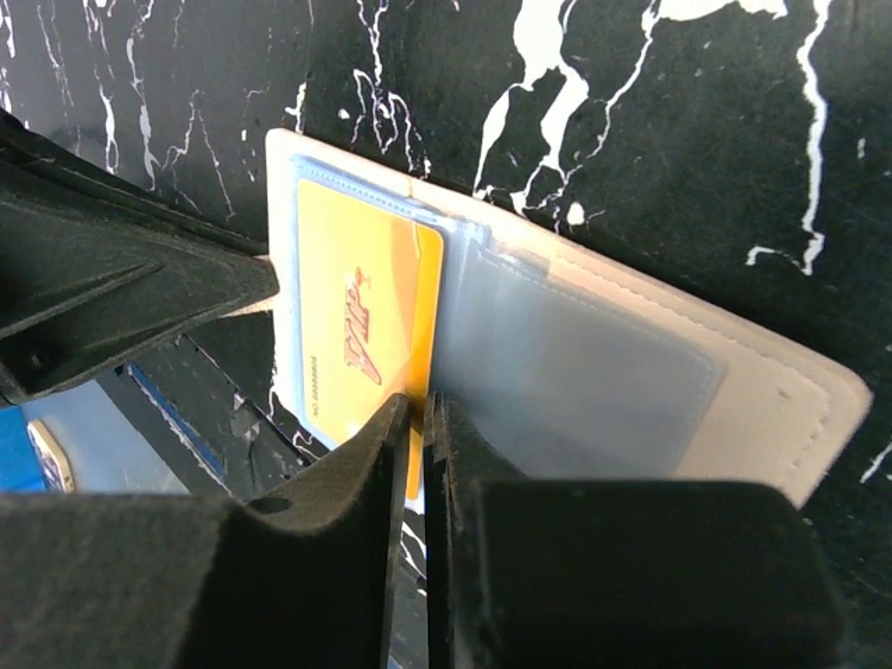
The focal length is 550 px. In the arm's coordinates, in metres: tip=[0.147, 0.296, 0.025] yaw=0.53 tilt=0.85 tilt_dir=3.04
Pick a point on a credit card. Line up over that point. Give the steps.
Credit card: at (356, 335)
Where the gripper would land: (420, 399)
Error right in the picture ≈ -0.026 m
Error up in the picture ≈ 0.012 m
Picture right, in the arm's axes = (cos(yaw), sin(yaw)) = (cos(0.53), sin(0.53)) = (0.863, 0.506)
Picture up, in the arm's axes = (-sin(yaw), cos(yaw)) = (-0.506, 0.863)
Move = error right × picture right + error up × picture up = -0.026 × (0.863, 0.506) + 0.012 × (-0.506, 0.863) = (-0.029, -0.003) m
Goal = tip + move = (0.147, 0.296) + (-0.029, -0.003) = (0.118, 0.293) m
Length of the move = √((-0.029)² + (-0.003)²) = 0.029 m
Lined up before moving (within 0.02 m)? 0.029 ≥ 0.02, so no
